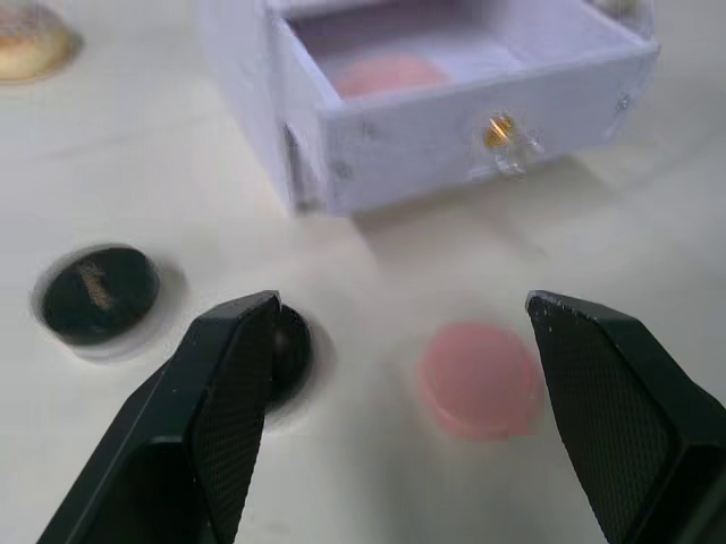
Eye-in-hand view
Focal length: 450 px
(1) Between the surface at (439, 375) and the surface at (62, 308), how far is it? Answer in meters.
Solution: It comes to 0.174 meters.
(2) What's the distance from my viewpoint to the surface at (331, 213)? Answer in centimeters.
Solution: Looks like 17.5 centimeters.
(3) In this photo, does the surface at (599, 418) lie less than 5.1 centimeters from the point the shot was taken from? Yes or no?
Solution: no
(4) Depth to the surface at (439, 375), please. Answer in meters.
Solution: Somewhere near 0.188 meters.
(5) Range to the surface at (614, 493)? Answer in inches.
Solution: 2.7 inches, roughly.
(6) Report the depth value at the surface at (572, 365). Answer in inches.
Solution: About 3.2 inches from the camera.
